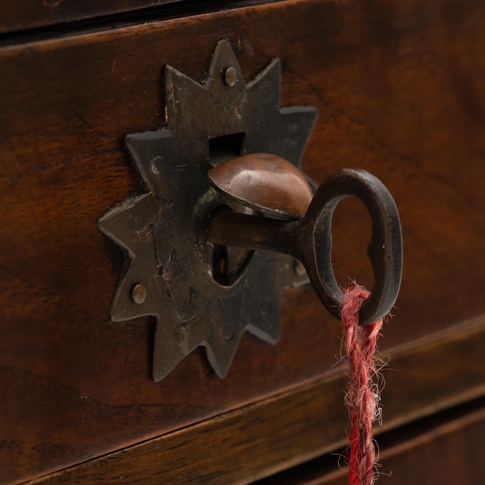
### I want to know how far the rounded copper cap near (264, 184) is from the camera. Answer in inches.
6.3 inches

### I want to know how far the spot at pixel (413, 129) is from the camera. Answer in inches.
8.2 inches

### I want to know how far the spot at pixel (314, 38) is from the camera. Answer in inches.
7.3 inches

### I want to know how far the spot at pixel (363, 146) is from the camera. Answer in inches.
7.9 inches

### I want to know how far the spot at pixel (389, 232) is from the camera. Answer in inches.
5.6 inches

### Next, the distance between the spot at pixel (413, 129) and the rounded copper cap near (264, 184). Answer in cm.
6.2 centimetres

